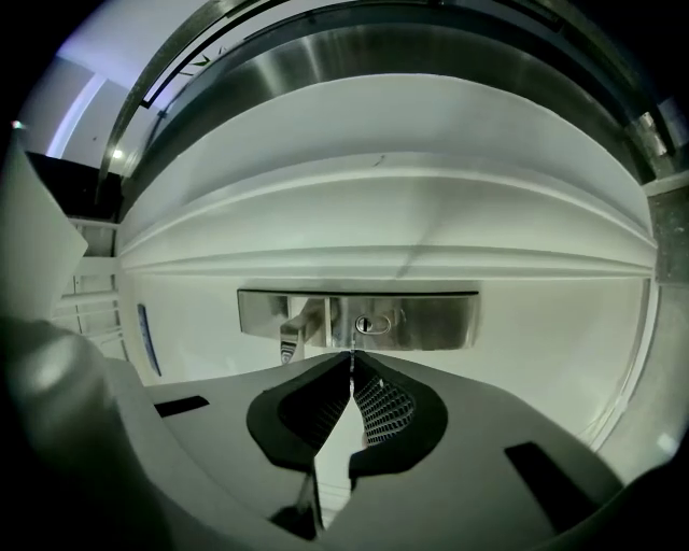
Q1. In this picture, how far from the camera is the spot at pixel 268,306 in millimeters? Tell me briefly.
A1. 211 millimeters or so.

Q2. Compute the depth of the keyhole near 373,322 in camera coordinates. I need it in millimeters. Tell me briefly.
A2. Looks like 181 millimeters.

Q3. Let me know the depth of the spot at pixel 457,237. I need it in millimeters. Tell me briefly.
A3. 137 millimeters.

